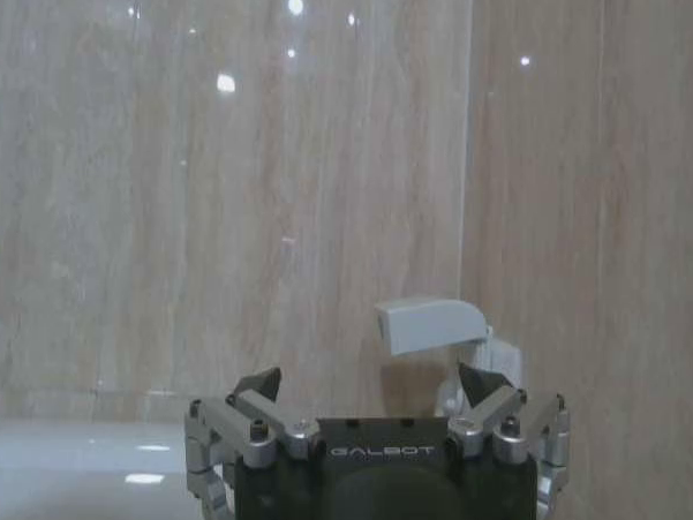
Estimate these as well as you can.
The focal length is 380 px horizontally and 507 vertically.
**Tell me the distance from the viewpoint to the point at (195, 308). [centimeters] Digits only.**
44.2

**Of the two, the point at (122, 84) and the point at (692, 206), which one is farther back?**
point at (122, 84)

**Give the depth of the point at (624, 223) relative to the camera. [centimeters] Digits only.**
31.6

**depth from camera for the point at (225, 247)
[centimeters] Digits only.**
45.6

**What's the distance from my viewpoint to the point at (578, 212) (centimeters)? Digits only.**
36.8

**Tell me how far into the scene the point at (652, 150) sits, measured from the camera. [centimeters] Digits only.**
29.4

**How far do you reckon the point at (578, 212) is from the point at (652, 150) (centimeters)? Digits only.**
8.2

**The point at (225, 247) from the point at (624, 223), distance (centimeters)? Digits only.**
41.3

